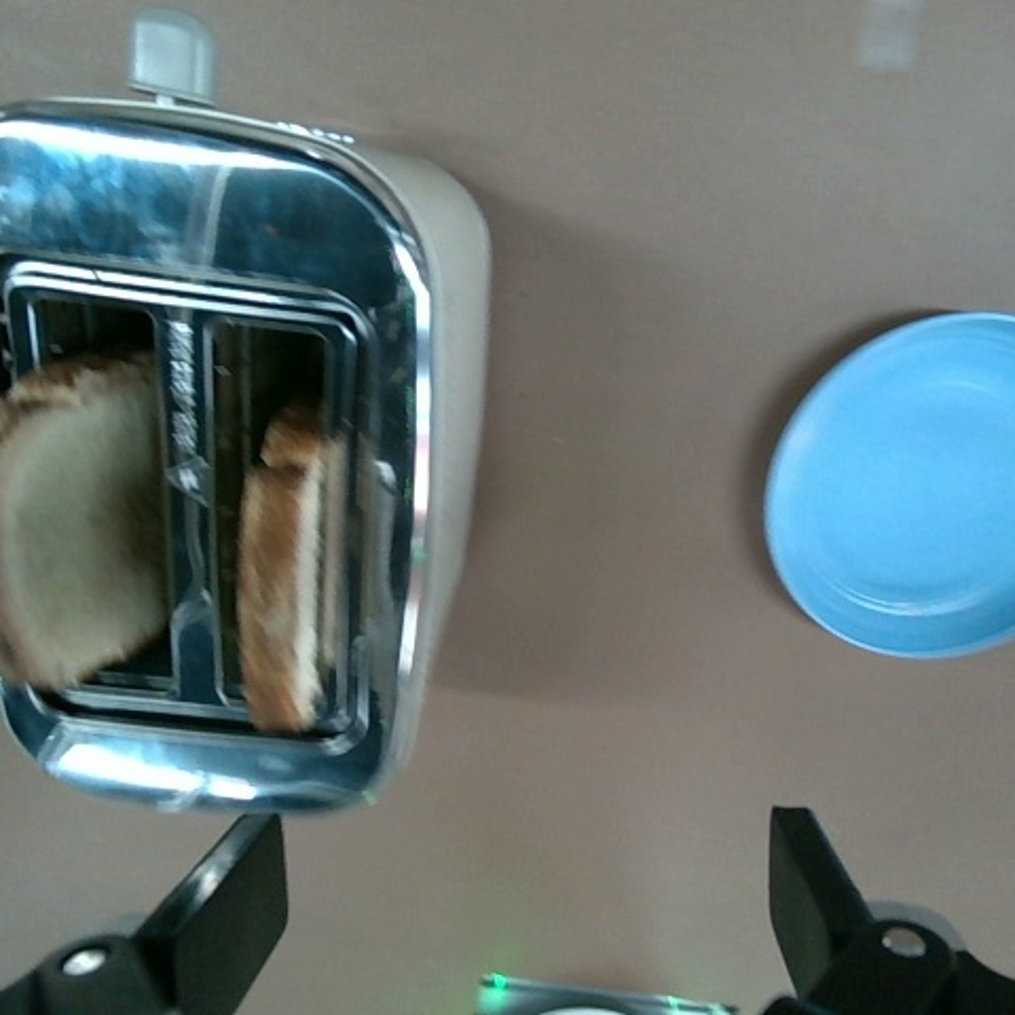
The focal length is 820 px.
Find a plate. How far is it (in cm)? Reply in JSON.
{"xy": [954, 474], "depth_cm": 45.4}
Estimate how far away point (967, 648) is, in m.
0.48
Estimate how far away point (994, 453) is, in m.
0.45
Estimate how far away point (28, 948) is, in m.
0.58
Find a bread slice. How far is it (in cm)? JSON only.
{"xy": [284, 487], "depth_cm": 24.0}
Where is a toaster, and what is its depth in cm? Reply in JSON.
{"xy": [269, 254], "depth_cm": 23.5}
